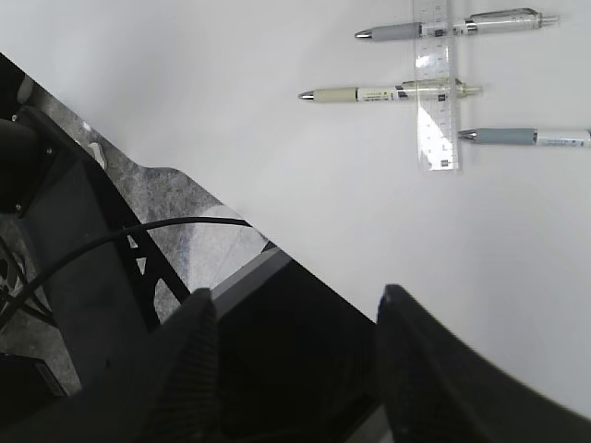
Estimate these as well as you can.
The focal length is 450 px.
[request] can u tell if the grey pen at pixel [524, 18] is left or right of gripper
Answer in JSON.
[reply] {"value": "right"}
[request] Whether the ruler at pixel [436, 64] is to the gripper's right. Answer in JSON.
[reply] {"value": true}
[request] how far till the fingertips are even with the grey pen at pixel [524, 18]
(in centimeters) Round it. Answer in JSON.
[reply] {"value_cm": 25}
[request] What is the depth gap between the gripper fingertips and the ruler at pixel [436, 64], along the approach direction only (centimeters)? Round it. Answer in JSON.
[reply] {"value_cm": 27}
